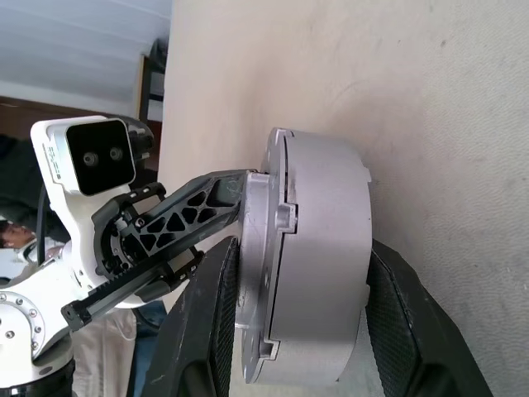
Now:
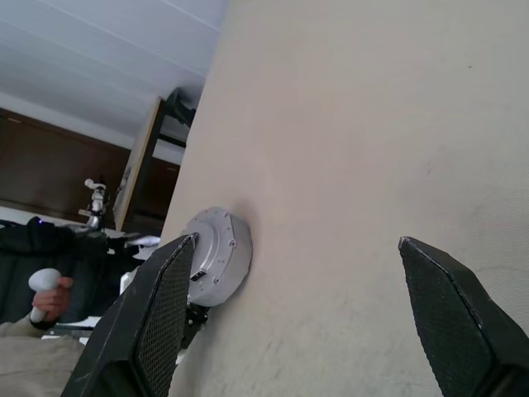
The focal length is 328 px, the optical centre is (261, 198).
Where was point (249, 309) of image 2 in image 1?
hidden
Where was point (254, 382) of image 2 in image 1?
hidden
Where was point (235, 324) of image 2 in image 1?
hidden
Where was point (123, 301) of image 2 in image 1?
on the gripper
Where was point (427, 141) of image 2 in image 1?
out of view
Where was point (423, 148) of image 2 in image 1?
out of view
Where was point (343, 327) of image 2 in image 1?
hidden
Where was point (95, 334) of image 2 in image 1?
on the gripper
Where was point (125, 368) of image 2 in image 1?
on the gripper
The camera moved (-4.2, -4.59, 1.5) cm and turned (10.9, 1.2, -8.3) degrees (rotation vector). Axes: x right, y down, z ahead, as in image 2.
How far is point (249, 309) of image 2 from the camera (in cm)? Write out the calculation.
Match in image 1: hidden, so can't triangulate
Depth by eye ≈ 25.1 cm
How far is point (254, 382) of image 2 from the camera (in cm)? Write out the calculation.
Match in image 1: hidden, so can't triangulate
Depth by eye ≈ 22.0 cm
